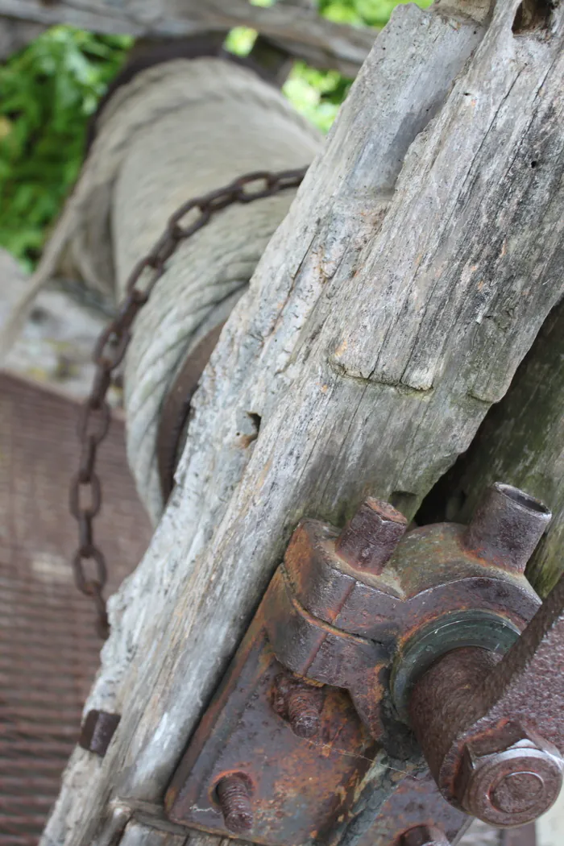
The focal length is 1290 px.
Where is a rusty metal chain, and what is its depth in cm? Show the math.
Location: (117, 354)
Endpoints: (76, 584), (245, 174)
Size in pixels = sqrt((245 - 76)^2 + (584 - 174)^2) = 443 px
True size ≈ 36.1 cm
Depth = focal length * true size / size in pixels = 1290 * 36.1 / 443 = 105.1 cm
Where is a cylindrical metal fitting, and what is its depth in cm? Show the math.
Location: (445, 700)
Endpoints: (431, 773), (468, 646)
Size in pixels = sqrt((468 - 431)^2 + (773 - 646)^2) = 132 px
True size ≈ 7.2 cm
Depth = focal length * true size / size in pixels = 1290 * 7.2 / 132 = 70.4 cm
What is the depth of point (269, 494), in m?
0.777
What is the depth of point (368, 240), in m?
0.755
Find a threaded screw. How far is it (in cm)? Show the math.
Location: (235, 802)
Endpoints: (230, 776), (241, 833)
Size in pixels = sqrt((241 - 230)^2 + (833 - 776)^2) = 58 px
True size ≈ 3.7 cm
Depth = focal length * true size / size in pixels = 1290 * 3.7 / 58 = 82.3 cm
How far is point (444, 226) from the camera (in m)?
0.726
